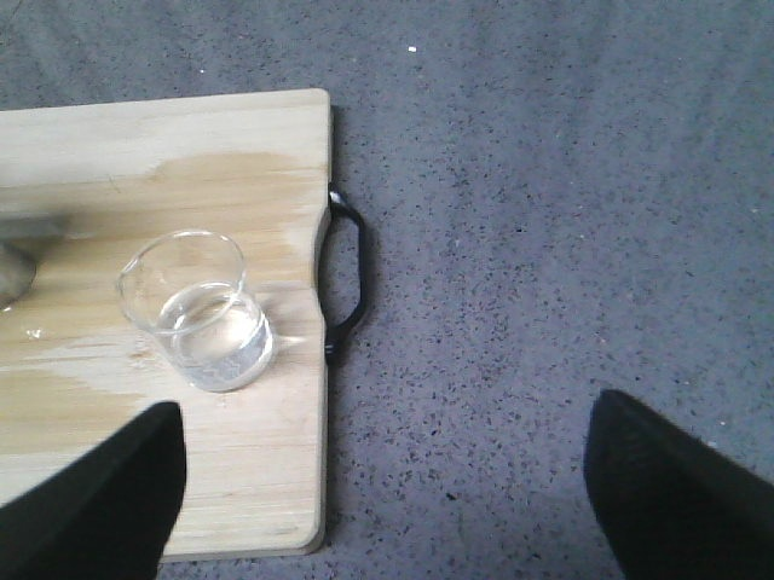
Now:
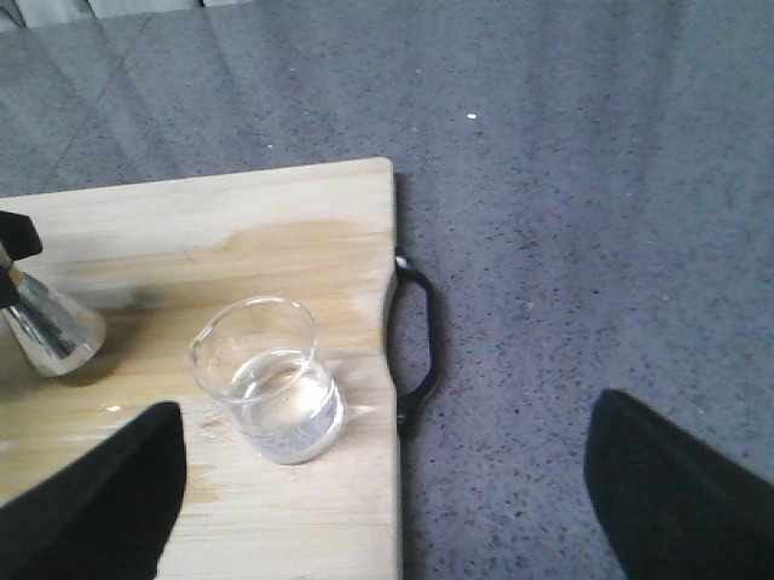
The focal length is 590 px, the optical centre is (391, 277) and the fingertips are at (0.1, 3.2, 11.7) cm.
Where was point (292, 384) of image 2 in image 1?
[221, 316]
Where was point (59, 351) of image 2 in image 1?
out of view
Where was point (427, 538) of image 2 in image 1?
[350, 456]
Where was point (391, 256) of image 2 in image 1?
[324, 191]
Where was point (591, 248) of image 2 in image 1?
[519, 187]
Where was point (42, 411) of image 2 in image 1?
out of view
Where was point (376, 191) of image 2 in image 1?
[312, 124]
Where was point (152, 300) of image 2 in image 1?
[76, 230]
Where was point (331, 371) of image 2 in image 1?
[261, 304]
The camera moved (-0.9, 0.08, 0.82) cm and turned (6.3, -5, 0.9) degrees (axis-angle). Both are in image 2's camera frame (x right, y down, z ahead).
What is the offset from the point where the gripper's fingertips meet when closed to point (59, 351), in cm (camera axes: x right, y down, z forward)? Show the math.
Match in image 1: out of view, so can't triangulate
Depth by eye: about 28.6 cm
Right of the camera: about -15.9 cm
Down from the camera: about 3.5 cm
Offset = (right, down, depth) - fingertips = (-15.9, 3.5, 28.6) - (0.1, 3.2, 11.7) = (-16.0, 0.3, 16.9) cm
Between the fingers? no
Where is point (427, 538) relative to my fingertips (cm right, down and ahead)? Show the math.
Match in image 1: (350, 456)
Lens distortion: small
Without the rotation = (350, 456) rotated by (-6.3, 5, -0.9) degrees = (404, 529)
Parallax in x = 404 - 427 = -23 px
Pixels from centre = 404 - 391 = 13 px
Depth = (focal length * move right - pixels from centre * move ahead) / parallax = (590 * (-0.9) - 13 * 0.82) / (-23) = (-531 - 10.66) / (-23) = -541.66 / (-23) = 23.6 cm
Right of the camera = (x - centre x) * depth / focal length = (427 - 391) * 23.6 / 590 = 1.4 cm
Down from the camera = (y - centre y) * depth / focal length = (538 - 277) * 23.6 / 590 = 10.4 cm
Offset = (right, down, depth) - fingertips = (1.4, 10.4, 23.6) - (0.1, 3.2, 11.7) = (1.3, 7.2, 11.9) cm
Between the fingers? no
